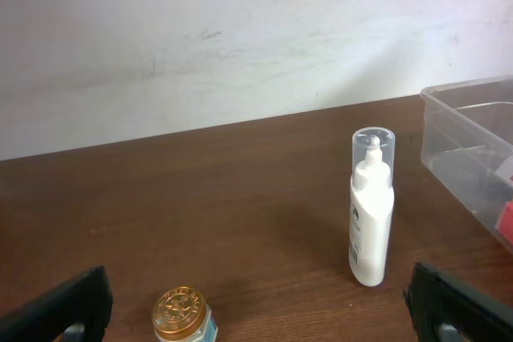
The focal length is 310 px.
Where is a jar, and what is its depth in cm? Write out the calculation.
Position in the image: (181, 317)
Edge pixels: (152, 314), (211, 314)
Size in pixels = 211 − 152 = 59 px
Physical size ≈ 4.3 cm
Distance = focal length × physical size ÷ size in pixels = 310 × 4.3 ÷ 59 = 22.6 cm
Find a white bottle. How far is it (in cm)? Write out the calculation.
Position in the image: (371, 193)
Edge pixels: (351, 210), (392, 211)
Size in pixels = √((392 − 351)² + (211 − 210)²) = 41 px
Physical size ≈ 2.9 cm
Distance = focal length × physical size ÷ size in pixels = 310 × 2.9 ÷ 41 = 21.9 cm
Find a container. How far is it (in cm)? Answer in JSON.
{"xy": [484, 113], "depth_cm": 40.0}
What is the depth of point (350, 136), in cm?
51.7
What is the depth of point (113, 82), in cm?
57.0
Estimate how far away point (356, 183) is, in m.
0.232
